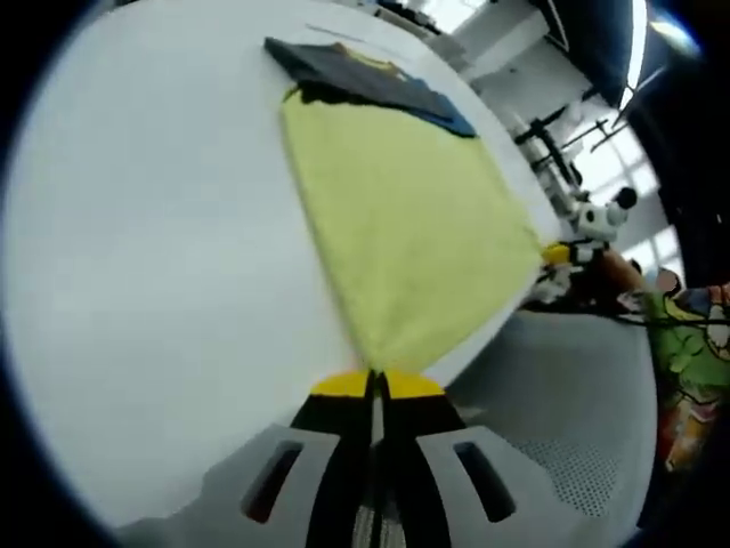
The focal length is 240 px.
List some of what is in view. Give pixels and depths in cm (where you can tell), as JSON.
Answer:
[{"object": "yellow garment", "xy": [399, 217], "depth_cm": 18.1}, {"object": "white desk", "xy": [148, 251]}]

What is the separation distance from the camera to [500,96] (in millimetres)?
3196

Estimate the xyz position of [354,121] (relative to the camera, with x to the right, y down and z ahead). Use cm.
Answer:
(-1.9, -13.7, 19.8)

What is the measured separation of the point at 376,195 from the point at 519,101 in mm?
4857

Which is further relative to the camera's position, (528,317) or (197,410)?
(528,317)

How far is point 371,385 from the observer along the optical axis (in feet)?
0.31

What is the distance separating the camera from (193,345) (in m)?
0.08

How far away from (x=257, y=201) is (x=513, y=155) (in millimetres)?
695

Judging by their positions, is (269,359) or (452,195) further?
(452,195)

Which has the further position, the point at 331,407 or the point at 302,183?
the point at 302,183

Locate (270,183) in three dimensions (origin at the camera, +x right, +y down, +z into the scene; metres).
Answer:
(-0.064, -0.052, 0.133)

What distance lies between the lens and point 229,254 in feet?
0.35

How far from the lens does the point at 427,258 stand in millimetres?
182

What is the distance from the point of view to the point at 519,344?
215 millimetres

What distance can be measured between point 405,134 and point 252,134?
0.17 metres

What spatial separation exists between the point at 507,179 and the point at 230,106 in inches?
17.96

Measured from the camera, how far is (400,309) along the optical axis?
152mm

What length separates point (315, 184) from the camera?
150 millimetres
